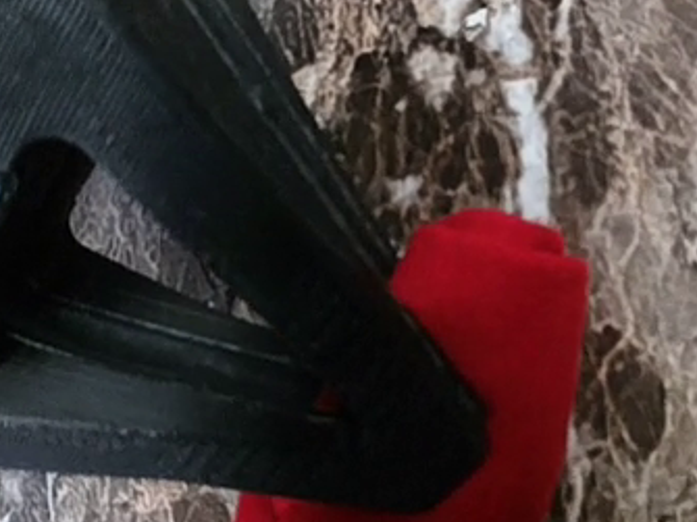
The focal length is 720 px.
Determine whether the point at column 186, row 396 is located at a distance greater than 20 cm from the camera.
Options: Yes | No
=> No
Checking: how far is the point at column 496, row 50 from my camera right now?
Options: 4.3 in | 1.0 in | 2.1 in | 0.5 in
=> 4.3 in
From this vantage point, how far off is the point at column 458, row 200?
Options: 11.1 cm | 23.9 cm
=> 11.1 cm
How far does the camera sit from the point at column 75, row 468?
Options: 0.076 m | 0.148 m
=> 0.076 m
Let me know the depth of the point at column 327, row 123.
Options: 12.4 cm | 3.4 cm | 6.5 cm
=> 12.4 cm
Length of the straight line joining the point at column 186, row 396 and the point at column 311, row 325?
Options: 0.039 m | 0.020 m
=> 0.020 m
